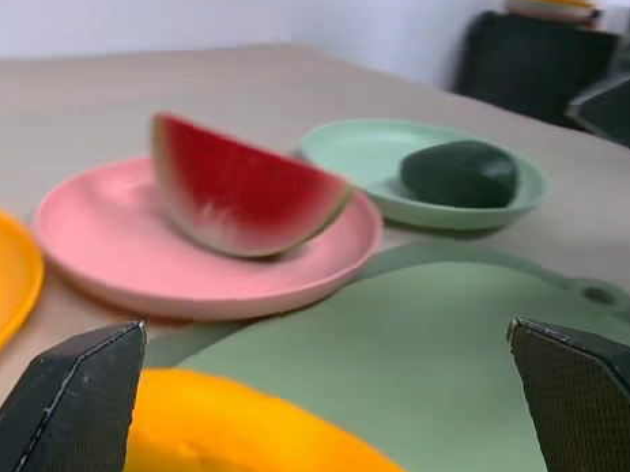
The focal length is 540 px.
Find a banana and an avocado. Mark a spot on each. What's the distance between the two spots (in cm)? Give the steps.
Banana: pixel (215, 445), depth: about 16.1 cm
Avocado: pixel (463, 173), depth: about 37.6 cm
Gap across the image: about 19.7 cm
Depth gap = 37.6 - 16.1 = 21.5 cm
Straight-line distance = sqrt(gap across the image^2 + depth gap^2) = sqrt(19.7^2 + 21.5^2) = 29.2 cm
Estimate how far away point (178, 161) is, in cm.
31.6
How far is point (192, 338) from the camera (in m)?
0.249
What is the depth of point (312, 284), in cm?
26.0
